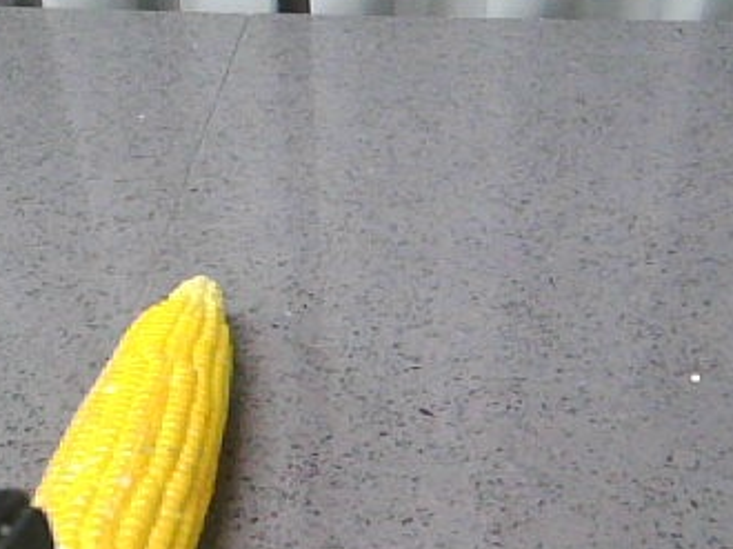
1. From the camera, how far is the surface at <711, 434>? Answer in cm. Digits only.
40.0
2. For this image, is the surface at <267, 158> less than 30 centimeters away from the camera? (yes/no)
No.
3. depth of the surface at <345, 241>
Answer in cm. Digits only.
50.1
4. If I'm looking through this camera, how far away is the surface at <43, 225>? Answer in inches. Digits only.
20.2
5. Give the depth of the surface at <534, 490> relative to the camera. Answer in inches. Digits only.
15.0
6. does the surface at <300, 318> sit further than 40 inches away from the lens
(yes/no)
No.
